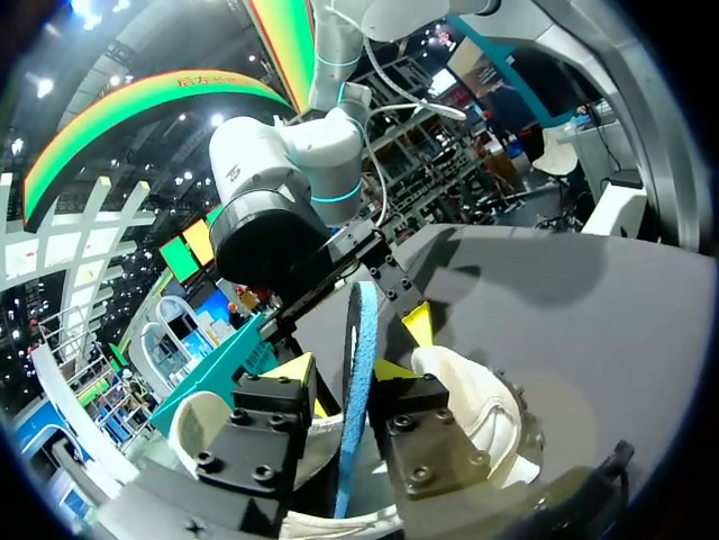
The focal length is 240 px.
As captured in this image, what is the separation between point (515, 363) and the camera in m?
0.168

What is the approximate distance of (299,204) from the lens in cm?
17.7

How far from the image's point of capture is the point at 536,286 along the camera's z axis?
22.0cm

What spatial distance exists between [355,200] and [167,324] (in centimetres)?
599.1

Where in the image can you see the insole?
(356, 371)

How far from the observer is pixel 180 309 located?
4919 millimetres

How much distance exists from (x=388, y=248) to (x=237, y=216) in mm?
103

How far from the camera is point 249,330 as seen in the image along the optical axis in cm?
55.3

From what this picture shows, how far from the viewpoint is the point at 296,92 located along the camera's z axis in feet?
13.798

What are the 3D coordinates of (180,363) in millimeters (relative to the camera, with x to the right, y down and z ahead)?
(-3955, 2209, 4161)

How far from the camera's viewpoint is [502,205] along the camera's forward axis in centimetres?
234.1

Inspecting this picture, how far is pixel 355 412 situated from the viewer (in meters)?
0.071

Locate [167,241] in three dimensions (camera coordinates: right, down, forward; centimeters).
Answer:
(-589.0, -88.6, 599.1)

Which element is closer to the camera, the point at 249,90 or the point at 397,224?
the point at 397,224

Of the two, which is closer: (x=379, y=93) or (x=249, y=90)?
(x=379, y=93)

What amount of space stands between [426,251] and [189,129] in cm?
577.3

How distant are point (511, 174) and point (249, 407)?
3.751m

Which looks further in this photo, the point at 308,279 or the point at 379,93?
the point at 379,93
